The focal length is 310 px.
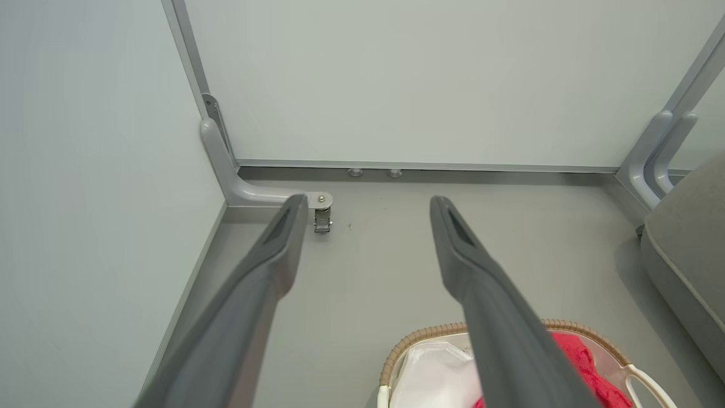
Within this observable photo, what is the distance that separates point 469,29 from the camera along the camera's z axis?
0.508m

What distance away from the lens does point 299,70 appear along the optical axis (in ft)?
1.804

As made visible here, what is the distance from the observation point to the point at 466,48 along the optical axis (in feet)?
1.745

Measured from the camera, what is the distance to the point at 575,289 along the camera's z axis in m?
0.585

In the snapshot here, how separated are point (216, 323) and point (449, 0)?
1.871 ft

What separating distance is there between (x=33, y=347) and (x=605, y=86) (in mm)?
895

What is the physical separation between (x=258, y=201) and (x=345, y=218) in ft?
0.633

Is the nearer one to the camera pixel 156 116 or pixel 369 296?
pixel 156 116

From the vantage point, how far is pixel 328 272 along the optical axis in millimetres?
592

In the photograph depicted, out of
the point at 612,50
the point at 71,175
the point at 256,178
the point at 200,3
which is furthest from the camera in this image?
the point at 256,178

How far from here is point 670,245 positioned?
0.496 metres

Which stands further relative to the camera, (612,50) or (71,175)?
(612,50)

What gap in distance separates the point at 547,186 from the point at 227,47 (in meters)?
0.802

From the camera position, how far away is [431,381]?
38.9 centimetres

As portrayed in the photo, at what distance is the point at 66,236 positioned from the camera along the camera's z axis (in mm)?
260

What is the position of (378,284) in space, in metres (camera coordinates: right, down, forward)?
(0.031, 0.147, 0.579)

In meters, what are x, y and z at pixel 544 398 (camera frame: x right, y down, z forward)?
(0.031, 0.033, 0.052)

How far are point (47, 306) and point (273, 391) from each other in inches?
12.13

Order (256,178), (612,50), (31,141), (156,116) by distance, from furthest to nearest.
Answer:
(256,178)
(612,50)
(156,116)
(31,141)

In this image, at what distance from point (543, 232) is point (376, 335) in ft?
1.456

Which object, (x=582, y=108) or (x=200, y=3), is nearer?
(x=200, y=3)

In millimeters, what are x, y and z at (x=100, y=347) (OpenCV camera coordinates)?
(-263, 145, 304)

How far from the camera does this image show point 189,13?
0.477 metres
